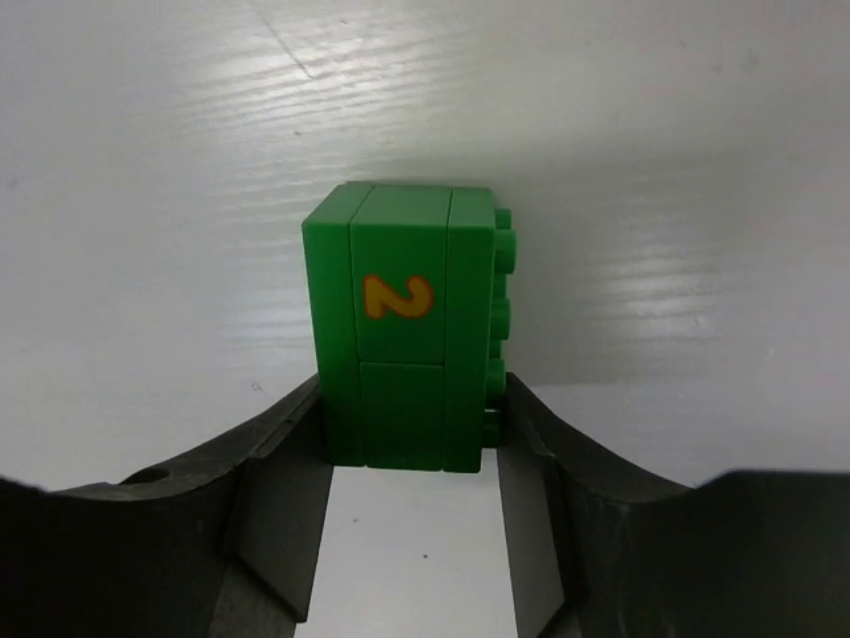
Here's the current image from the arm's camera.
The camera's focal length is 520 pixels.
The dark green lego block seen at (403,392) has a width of 2 centimetres.
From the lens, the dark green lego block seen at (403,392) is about 12 centimetres away.
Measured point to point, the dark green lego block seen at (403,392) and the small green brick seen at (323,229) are 4 centimetres apart.
